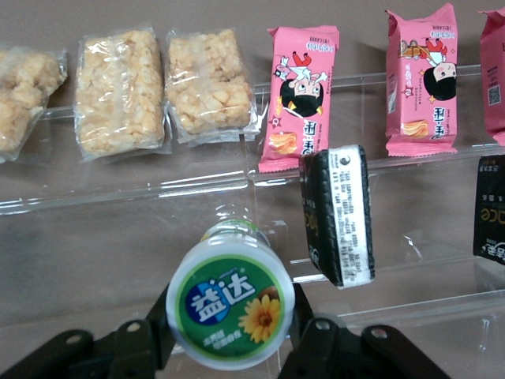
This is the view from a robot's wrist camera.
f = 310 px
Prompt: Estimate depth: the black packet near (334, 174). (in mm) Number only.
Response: 158

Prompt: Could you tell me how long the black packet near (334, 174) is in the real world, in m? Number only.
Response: 0.074

